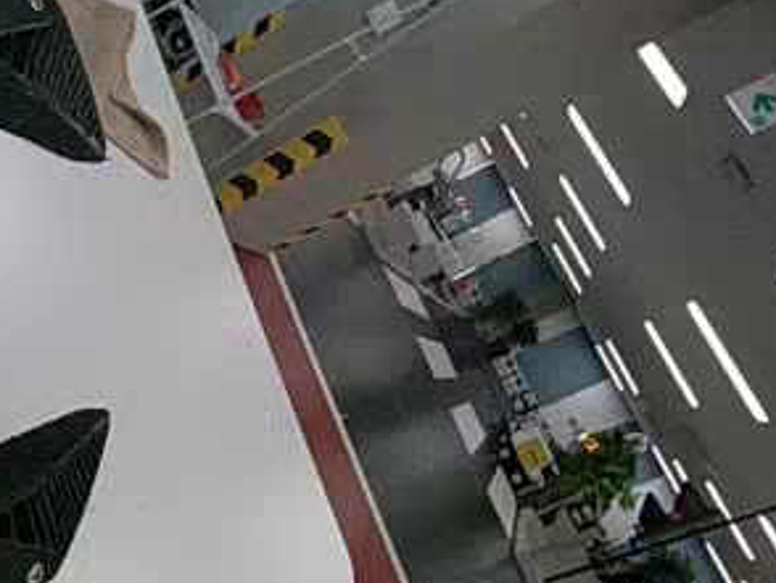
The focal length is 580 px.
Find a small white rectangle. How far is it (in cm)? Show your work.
Position in the image: (766, 104)
Edges: (755, 83), (775, 123)
Size in the image = sqrt((775 - 755)**2 + (123 - 83)**2) = 45 px
Real size ~ 21.2 cm
Distance from the camera = focal length * real size / size in the image = 580 * 21.2 / 45 = 273.2 cm
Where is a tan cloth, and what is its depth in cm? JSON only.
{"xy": [101, 22], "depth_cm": 52.8}
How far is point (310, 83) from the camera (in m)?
2.442
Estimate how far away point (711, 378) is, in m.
6.197
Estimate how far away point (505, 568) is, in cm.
516.4
